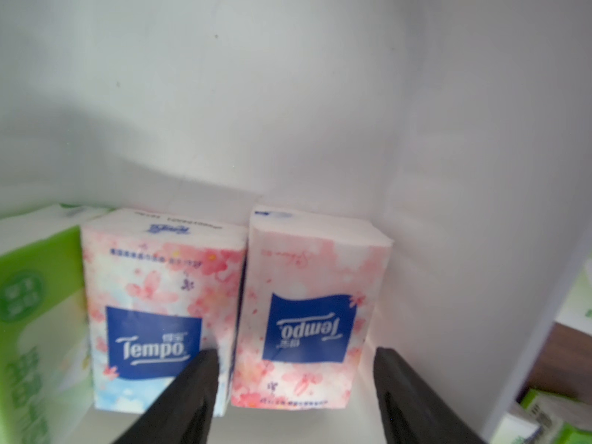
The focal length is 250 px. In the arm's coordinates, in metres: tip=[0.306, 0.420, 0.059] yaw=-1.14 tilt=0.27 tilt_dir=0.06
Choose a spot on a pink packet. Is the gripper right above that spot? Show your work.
Pink packet: at (307, 318)
Spot straight below the gripper: (294, 367)
Offset right in the image ≈ 0.004 m
Offset up in the image ≈ 0.020 m
Image right, in the arm's axes = (cos(yaw), sin(yaw)) = (cos(-1.14), sin(-1.14)) = (0.418, -0.909)
Image up, in the arm's axes = (-sin(yaw), cos(yaw)) = (0.909, 0.418)
Move = offset right · image right + offset up · image up = 0.004 · (0.418, -0.909) + 0.020 · (0.909, 0.418) = (0.020, 0.005) m
Goal = tip + move = (0.306, 0.420) + (0.020, 0.005) = (0.326, 0.425) m
Length of the move = √(0.020² + 0.005²) = 0.021 m
Lined up (within 0.02 m)? 0.021 ≥ 0.02, so no
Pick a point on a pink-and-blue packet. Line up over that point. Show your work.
Pink-and-blue packet: at (157, 307)
Spot straight below the gripper: (294, 367)
Offset right in the image ≈ -0.046 m
Offset up in the image ≈ 0.027 m
Image right, in the arm's axes = (cos(yaw), sin(yaw)) = (cos(-1.14), sin(-1.14)) = (0.418, -0.909)
Image up, in the arm's axes = (-sin(yaw), cos(yaw)) = (0.909, 0.418)
Move = offset right · image right + offset up · image up = -0.046 · (0.418, -0.909) + 0.027 · (0.909, 0.418) = (0.005, 0.053) m
Goal = tip + move = (0.306, 0.420) + (0.005, 0.053) = (0.311, 0.473) m
Length of the move = √(0.005² + 0.053²) = 0.053 m
Lined up before moving (within 0.02 m)? 0.053 ≥ 0.02, so no
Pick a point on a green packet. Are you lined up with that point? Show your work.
Green packet: at (16, 307)
Spot straight below the gripper: (294, 367)
Offset right in the image ≈ -0.076 m
Offset up in the image ≈ 0.036 m
Image right, in the arm's axes = (cos(yaw), sin(yaw)) = (cos(-1.14), sin(-1.14)) = (0.418, -0.909)
Image up, in the arm's axes = (-sin(yaw), cos(yaw)) = (0.909, 0.418)
Move = offset right · image right + offset up · image up = -0.076 · (0.418, -0.909) + 0.036 · (0.909, 0.418) = (0.001, 0.084) m
Goal = tip + move = (0.306, 0.420) + (0.001, 0.084) = (0.307, 0.504) m
Length of the move = √(0.001² + 0.084²) = 0.084 m
Lined up (within 0.02 m)? 0.084 ≥ 0.02, so no
